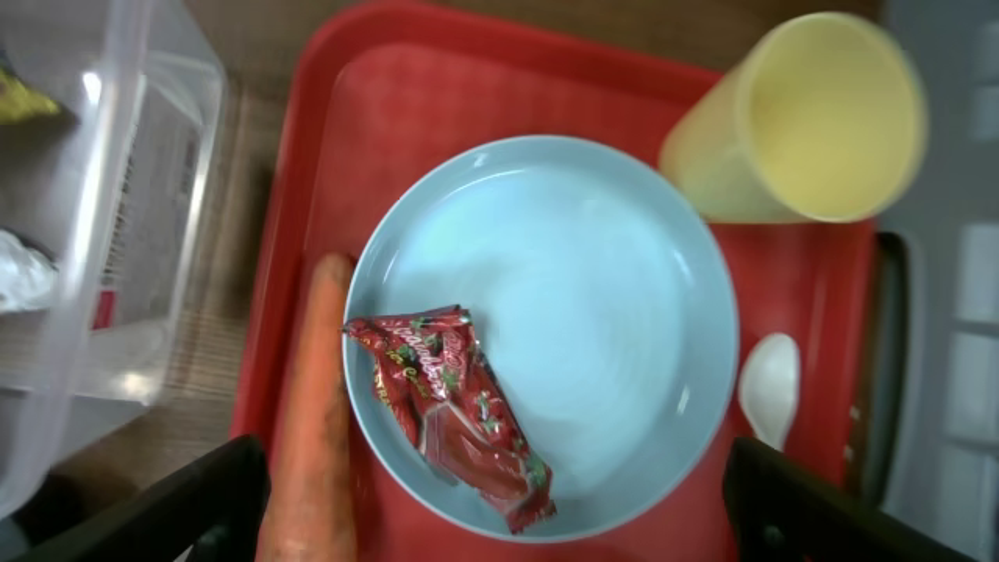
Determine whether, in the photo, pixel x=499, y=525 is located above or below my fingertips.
below

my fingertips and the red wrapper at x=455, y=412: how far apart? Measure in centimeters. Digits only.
13.2

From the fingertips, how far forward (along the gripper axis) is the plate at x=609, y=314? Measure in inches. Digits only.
5.9

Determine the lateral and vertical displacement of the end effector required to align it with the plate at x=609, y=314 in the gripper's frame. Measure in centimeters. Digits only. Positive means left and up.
[-5.5, -5.4]

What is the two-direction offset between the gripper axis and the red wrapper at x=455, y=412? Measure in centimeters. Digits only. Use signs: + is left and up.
[1.9, -7.8]

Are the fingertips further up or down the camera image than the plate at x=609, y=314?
down

